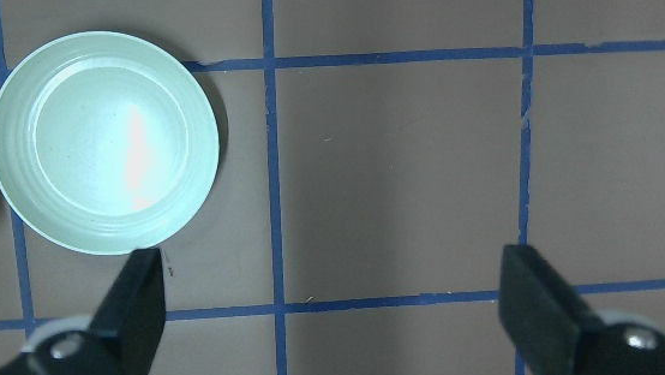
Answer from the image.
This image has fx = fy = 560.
The forward distance from the fingertips along the tool axis to the plate at x=103, y=141 is 33.9 cm.
The plate at x=103, y=141 is positioned to the gripper's left.
